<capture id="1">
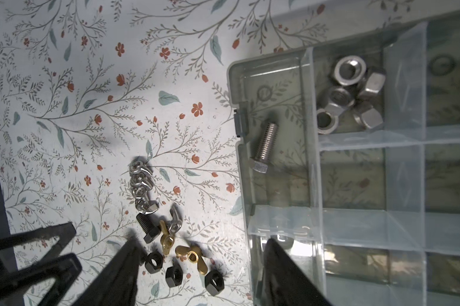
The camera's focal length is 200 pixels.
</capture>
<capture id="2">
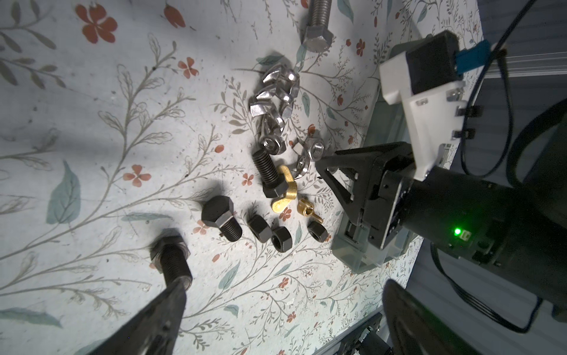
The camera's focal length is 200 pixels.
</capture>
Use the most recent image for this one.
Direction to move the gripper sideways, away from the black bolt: right.
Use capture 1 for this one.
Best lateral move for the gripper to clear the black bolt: right.
